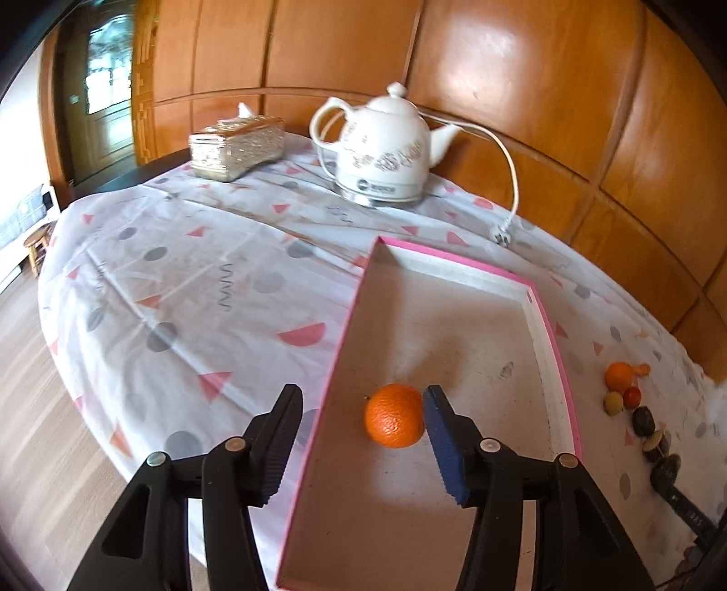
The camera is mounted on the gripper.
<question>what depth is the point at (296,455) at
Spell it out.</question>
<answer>Six inches</answer>
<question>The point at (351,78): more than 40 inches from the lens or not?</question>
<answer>No</answer>
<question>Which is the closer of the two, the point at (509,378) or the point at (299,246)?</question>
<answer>The point at (509,378)</answer>
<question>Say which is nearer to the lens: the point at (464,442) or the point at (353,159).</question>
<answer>The point at (464,442)</answer>
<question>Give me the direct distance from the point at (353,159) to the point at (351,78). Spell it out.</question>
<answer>Ten inches</answer>
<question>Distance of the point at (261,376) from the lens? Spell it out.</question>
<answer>Seven inches</answer>
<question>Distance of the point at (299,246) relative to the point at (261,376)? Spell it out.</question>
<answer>Six inches</answer>
